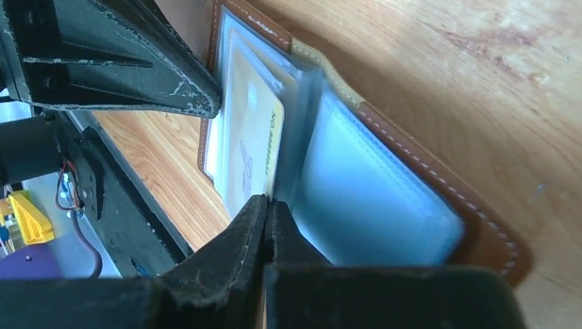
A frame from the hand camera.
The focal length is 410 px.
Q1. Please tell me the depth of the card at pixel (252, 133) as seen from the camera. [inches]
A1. 6.2in

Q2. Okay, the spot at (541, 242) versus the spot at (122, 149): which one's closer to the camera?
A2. the spot at (541, 242)

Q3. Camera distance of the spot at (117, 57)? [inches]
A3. 6.6in

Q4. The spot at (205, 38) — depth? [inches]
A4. 7.7in

